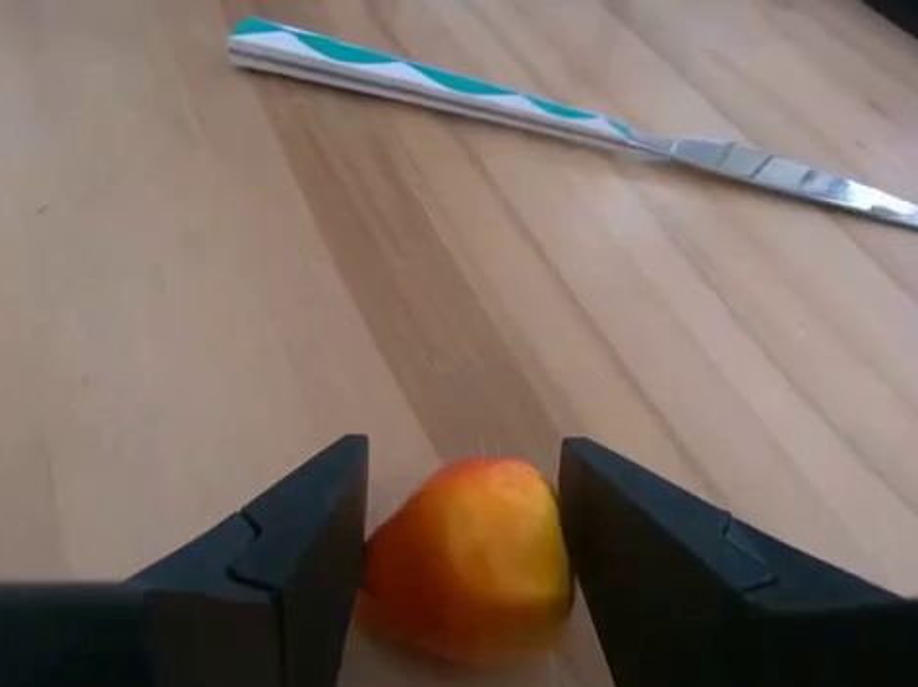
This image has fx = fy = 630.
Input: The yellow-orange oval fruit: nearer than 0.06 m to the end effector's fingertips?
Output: yep
